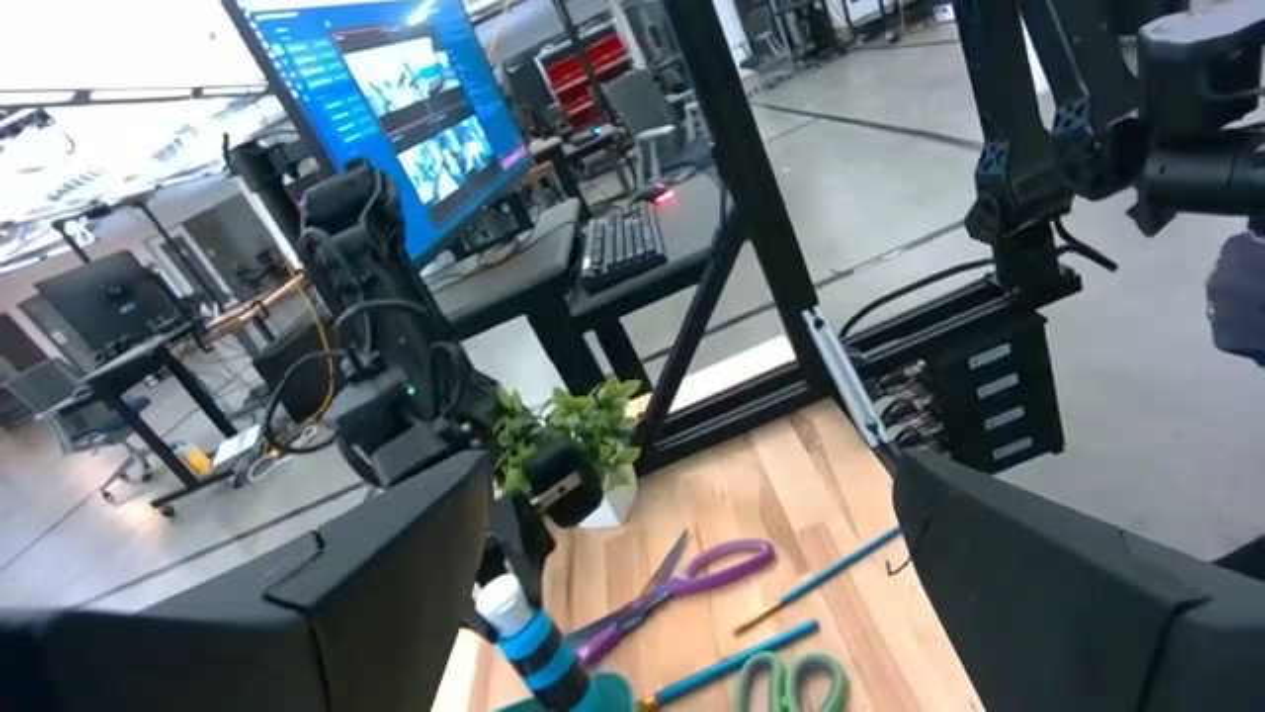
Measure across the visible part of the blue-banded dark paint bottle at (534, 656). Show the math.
Actual span ≈ 3.2 cm
Opposite edges: (517, 669), (563, 635)
Span in pixels = √((563 - 517)² + (669 - 635)²) = 57 px
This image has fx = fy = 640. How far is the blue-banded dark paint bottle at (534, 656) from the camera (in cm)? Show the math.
Distance from the camera = focal length × actual span / span in pixels = 640 × 3.2 / 57 = 35.9 cm
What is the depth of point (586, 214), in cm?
153.4
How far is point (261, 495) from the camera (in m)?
3.771
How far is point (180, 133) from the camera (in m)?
4.597
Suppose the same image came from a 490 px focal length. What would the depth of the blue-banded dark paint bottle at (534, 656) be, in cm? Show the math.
Distance from the camera = focal length × actual span / span in pixels = 490 × 3.2 / 57 = 27.5 cm
